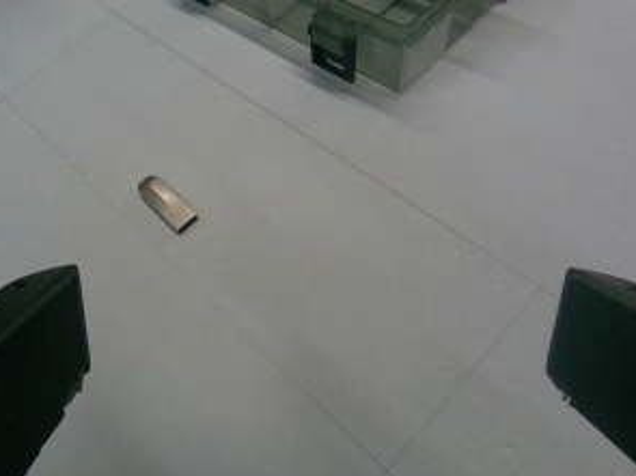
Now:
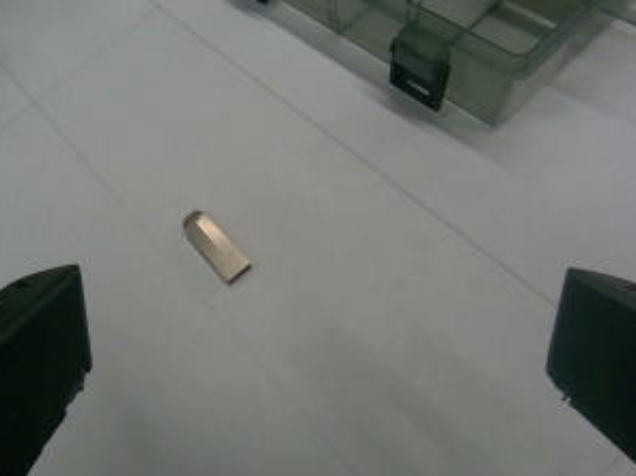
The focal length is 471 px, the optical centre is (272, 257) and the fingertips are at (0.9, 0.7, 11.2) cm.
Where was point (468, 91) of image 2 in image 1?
[374, 63]
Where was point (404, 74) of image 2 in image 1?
[322, 53]
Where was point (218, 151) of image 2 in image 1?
[168, 127]
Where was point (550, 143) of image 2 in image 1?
[445, 103]
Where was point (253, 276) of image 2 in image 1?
[199, 226]
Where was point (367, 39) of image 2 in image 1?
[293, 29]
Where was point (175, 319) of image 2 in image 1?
[132, 266]
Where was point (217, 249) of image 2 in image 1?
[167, 205]
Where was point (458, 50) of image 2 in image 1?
[359, 27]
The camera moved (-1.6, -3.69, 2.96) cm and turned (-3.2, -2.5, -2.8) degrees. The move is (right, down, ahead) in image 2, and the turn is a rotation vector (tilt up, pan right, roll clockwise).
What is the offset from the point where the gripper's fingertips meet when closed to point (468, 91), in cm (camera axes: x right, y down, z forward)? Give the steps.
Match in image 1: (374, 63)
Lens distortion: small
Corrected for the turn = (374, 63) rotated by (3.2, 2.5, 2.8) degrees = (409, 35)
Parallax in x = 409 - 468 = -59 px
Pixels from centre = 409 - 272 = 137 px
Depth = (focal length * move right - pixels from centre * move ahead) / parallax = (471 * (-1.6) - 137 * 2.96) / (-59) = (-753.6 - 405.52) / (-59) = -1159.12 / (-59) = 19.6 cm
Right of the camera = (x - centre x) * depth / focal length = (468 - 272) * 19.6 / 471 = 8.2 cm
Down from the camera = (y - centre y) * depth / focal length = (91 - 257) * 19.6 / 471 = -6.9 cm
Offset = (right, down, depth) - fingertips = (8.2, -6.9, 19.6) - (0.9, 0.7, 11.2) = (7.3, -7.6, 8.4) cm
Between the fingers? no
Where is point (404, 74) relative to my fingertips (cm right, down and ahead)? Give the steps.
Match in image 1: (322, 53)
Lens distortion: small
Corrected for the turn = (322, 53) rotated by (3.2, 2.5, 2.8) degrees = (355, 23)
Parallax in y = 23 - 74 = -51 px
Pixels from centre = 23 - 257 = -234 px
Depth = (focal length * move down - pixels from centre * move ahead) / parallax = (471 * (-3.69) - (-234) * 2.96) / (-51) = (-1737.99 - (-692.64)) / (-51) = -1045.35 / (-51) = 20.5 cm
Right of the camera = (x - centre x) * depth / focal length = (404 - 272) * 20.5 / 471 = 5.7 cm
Down from the camera = (y - centre y) * depth / focal length = (74 - 257) * 20.5 / 471 = -8.0 cm
Offset = (right, down, depth) - fingertips = (5.7, -8.0, 20.5) - (0.9, 0.7, 11.2) = (4.8, -8.7, 9.3) cm
Between the fingers? no
